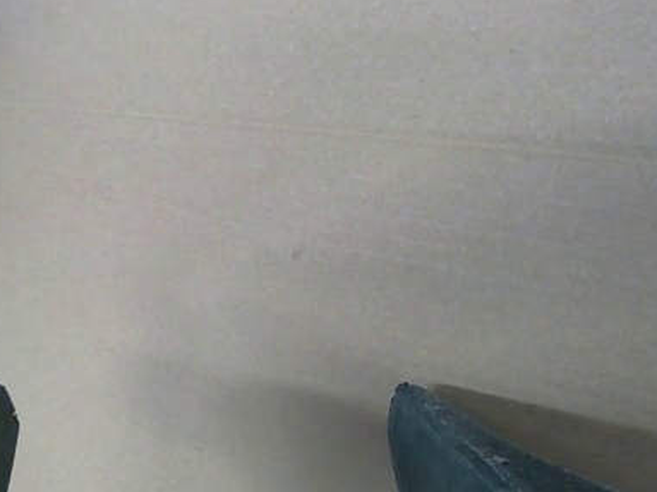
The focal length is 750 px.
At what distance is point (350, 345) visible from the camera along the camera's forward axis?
0.162m

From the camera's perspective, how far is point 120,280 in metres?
0.202

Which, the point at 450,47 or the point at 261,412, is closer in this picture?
the point at 450,47

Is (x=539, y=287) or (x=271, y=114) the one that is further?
(x=271, y=114)

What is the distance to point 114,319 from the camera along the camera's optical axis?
20.3 centimetres

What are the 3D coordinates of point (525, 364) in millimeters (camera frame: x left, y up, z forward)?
(-36, -22, 142)

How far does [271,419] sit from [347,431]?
20 mm

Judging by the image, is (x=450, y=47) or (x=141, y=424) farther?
(x=141, y=424)

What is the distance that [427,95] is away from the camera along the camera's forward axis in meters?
0.154

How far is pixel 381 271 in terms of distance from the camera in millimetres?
159

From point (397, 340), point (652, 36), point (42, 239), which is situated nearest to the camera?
point (652, 36)

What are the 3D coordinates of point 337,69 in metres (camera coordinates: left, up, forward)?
(-0.001, 0.038, 0.166)

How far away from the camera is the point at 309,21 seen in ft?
0.558

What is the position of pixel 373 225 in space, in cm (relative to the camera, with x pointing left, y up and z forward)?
(-0.9, 0.4, 16.0)

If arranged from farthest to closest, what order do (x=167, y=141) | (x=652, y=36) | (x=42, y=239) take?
(x=42, y=239) → (x=167, y=141) → (x=652, y=36)

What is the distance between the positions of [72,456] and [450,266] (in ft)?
0.431

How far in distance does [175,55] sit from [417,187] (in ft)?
0.253

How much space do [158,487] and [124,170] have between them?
0.286ft

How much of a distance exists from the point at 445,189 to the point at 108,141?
10.1 cm

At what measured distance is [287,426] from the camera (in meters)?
0.170

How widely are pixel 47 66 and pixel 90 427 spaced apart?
109 millimetres

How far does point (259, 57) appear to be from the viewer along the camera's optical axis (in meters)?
0.177

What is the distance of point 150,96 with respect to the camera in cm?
19.6
